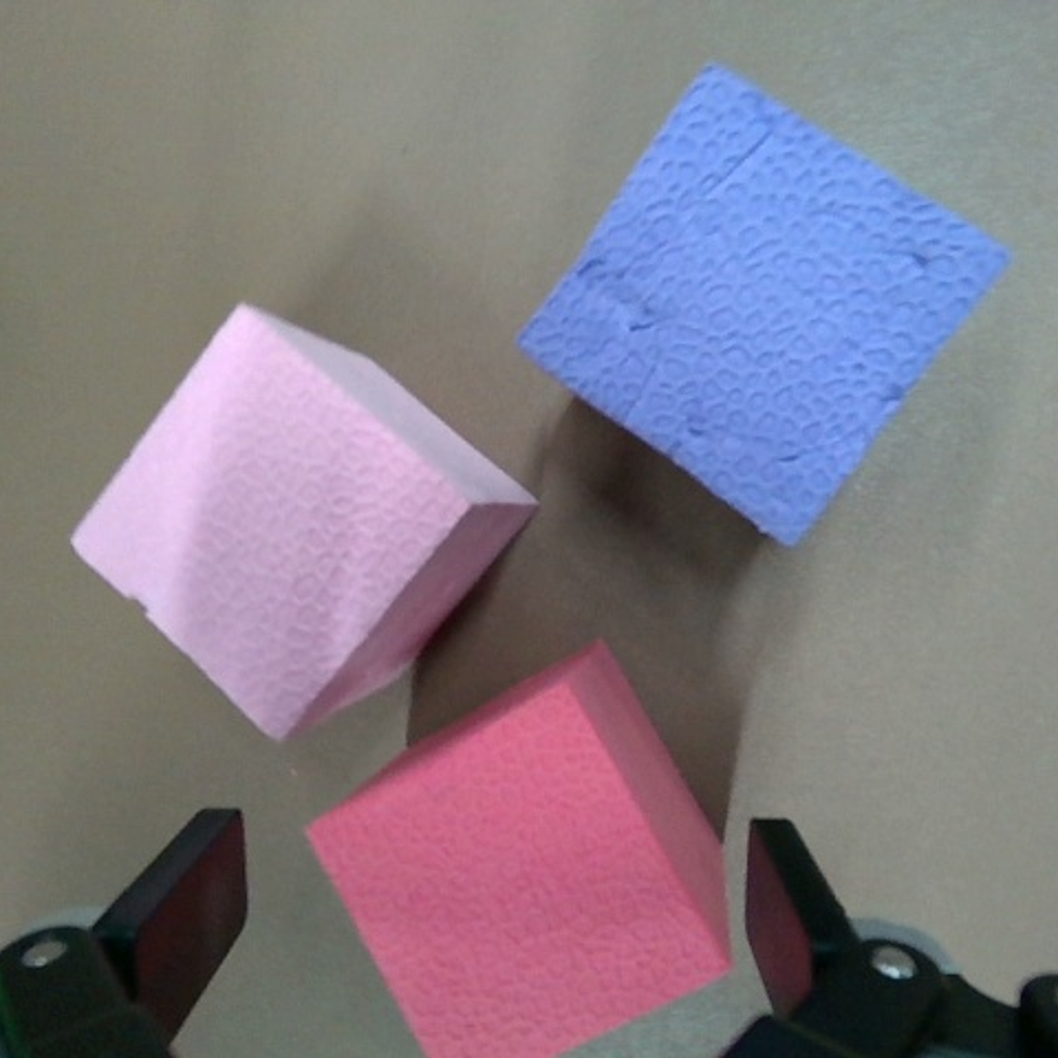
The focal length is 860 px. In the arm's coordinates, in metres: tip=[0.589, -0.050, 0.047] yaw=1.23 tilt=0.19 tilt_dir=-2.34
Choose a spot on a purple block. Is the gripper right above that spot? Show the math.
Purple block: pixel (765, 298)
Where the gripper would land: (497, 861)
Gap right in the picture ~ 0.051 m
Gap up in the picture ~ 0.103 m
Picture right, in the arm's axes = (cos(yaw), sin(yaw)) = (cos(1.23), sin(1.23)) = (0.334, 0.942)
Picture up, in the arm's axes = (-sin(yaw), cos(yaw)) = (-0.942, 0.334)
Move = gap right * picture right + gap up * picture up = 0.051 * (0.334, 0.942) + 0.103 * (-0.942, 0.334) = (-0.080, 0.082) m
Goal = tip + move = (0.589, -0.050) + (-0.080, 0.082) = (0.509, 0.032) m
Distance to move = sqrt((-0.080)**2 + 0.082**2) = 0.115 m
Lined up (within 0.02 m)? 0.115 >= 0.02, so no
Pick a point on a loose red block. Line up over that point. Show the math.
Loose red block: pixel (521, 884)
Where the gripper would land: (497, 861)
Gap right in the picture ~ 0.006 m
Gap up in the picture ~ -0.001 m
Picture right, in the arm's axes = (cos(yaw), sin(yaw)) = (cos(1.23), sin(1.23)) = (0.334, 0.942)
Picture up, in the arm's axes = (-sin(yaw), cos(yaw)) = (-0.942, 0.334)
Move = gap right * picture right + gap up * picture up = 0.006 * (0.334, 0.942) + (-0.001) * (-0.942, 0.334) = (0.003, 0.005) m
Goal = tip + move = (0.589, -0.050) + (0.003, 0.005) = (0.592, -0.045) m
Distance to move = sqrt(0.003**2 + 0.005**2) = 0.006 m
Lined up before moving (within 0.02 m)? 0.006 < 0.02, so yes
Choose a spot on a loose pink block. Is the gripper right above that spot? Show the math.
Loose pink block: pixel (292, 519)
Where the gripper would land: (497, 861)
Gap right in the picture ~ -0.035 m
Gap up in the picture ~ 0.067 m
Picture right, in the arm's axes = (cos(yaw), sin(yaw)) = (cos(1.23), sin(1.23)) = (0.334, 0.942)
Picture up, in the arm's axes = (-sin(yaw), cos(yaw)) = (-0.942, 0.334)
Move = gap right * picture right + gap up * picture up = -0.035 * (0.334, 0.942) + 0.067 * (-0.942, 0.334) = (-0.075, -0.011) m
Goal = tip + move = (0.589, -0.050) + (-0.075, -0.011) = (0.514, -0.061) m
Distance to move = sqrt((-0.075)**2 + (-0.011)**2) = 0.076 m
Lined up (within 0.02 m)? 0.076 >= 0.02, so no
